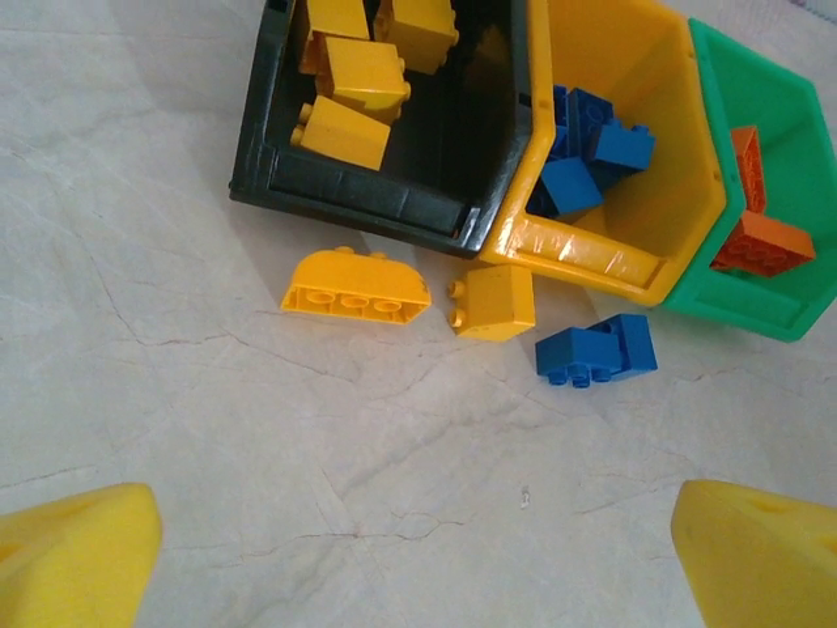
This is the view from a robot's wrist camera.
### Comparing the flat yellow lego at pixel (x=356, y=285) with the blue lego at pixel (x=598, y=348), which one lies closer to the fingertips of the gripper? Answer in JSON.
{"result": "flat yellow lego"}

### In terms of the image's left and right, which way does the flat yellow lego at pixel (x=356, y=285) go to reach the yellow cube lego at pixel (x=493, y=302)? Answer in JSON.
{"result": "right"}

### Is advancing the gripper 9.8 cm enough to take its fingertips past the yellow cube lego at pixel (x=493, y=302)? Answer in JSON.
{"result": false}

